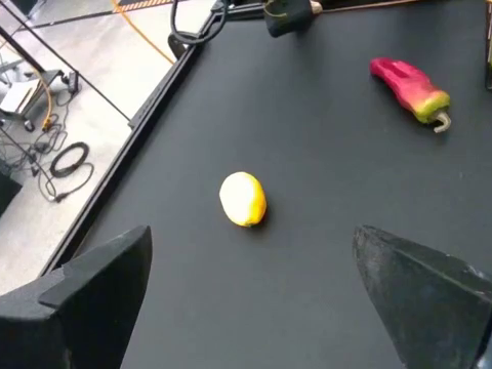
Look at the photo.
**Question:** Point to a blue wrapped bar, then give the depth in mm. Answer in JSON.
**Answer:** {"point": null, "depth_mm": null}

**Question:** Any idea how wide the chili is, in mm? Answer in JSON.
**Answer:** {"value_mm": 41}

